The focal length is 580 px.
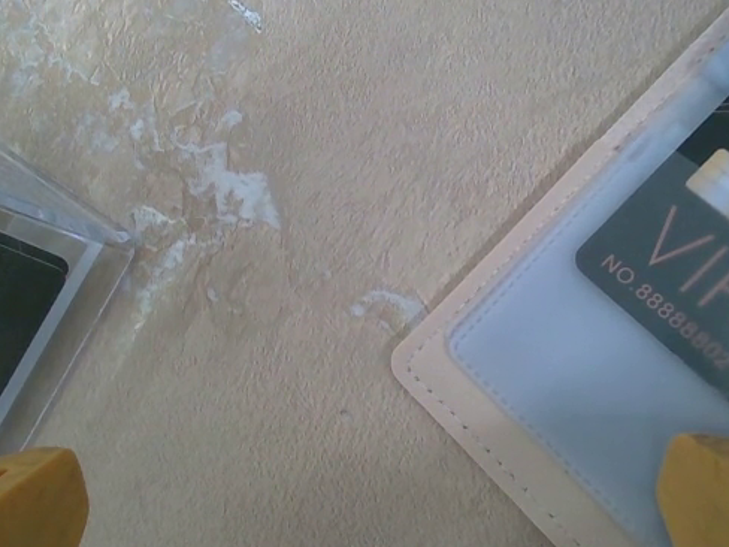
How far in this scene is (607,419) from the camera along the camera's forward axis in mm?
100

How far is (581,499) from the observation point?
10.3 centimetres

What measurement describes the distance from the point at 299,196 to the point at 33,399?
0.078 m

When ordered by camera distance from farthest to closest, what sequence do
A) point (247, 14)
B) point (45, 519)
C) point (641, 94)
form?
point (247, 14) > point (641, 94) > point (45, 519)

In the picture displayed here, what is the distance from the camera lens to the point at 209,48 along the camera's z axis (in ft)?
0.445

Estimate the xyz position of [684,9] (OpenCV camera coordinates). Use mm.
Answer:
(61, -50, 109)

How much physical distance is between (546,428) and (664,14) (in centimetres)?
8.1

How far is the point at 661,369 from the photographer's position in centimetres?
9.9

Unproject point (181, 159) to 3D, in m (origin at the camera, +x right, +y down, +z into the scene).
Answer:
(-0.042, -0.027, 0.134)

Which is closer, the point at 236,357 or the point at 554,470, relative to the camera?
the point at 554,470

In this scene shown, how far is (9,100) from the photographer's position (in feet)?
0.493

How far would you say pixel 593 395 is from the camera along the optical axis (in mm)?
102

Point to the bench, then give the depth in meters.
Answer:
(383, 93), 0.123 meters

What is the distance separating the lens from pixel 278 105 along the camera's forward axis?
0.423ft

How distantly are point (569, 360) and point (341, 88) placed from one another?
7.3cm

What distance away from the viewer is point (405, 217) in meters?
0.118

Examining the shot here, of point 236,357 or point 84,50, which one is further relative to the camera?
point 84,50
